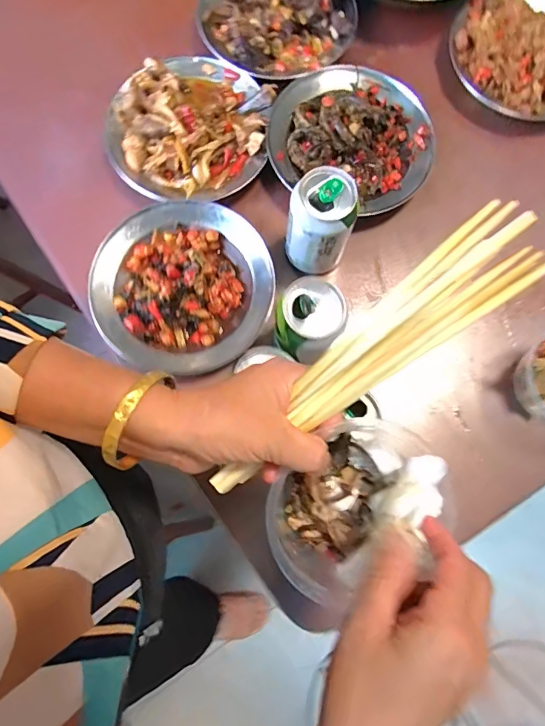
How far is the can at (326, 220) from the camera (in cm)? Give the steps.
Opposite edges: (328, 165), (316, 275)
True size ~ 11.2 cm
Apparent size = sqrt((328 - 316)**2 + (275 - 165)**2) = 111 px
Focal length ~ 450 px
Depth = focal length * true size / apparent size = 450 * 11.2 / 111 = 45.4 cm
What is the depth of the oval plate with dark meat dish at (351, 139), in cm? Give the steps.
Opposite edges: (266, 141), (434, 141)
True size ~ 19.5 cm
Apparent size = 434 - 266 = 168 px
Depth = focal length * true size / apparent size = 450 * 19.5 / 168 = 52.2 cm
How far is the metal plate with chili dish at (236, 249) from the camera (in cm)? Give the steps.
Opposite edges: (88, 288), (276, 288)
True size ~ 20.4 cm
Apparent size = 276 - 88 = 188 px
Depth = focal length * true size / apparent size = 450 * 20.4 / 188 = 48.8 cm
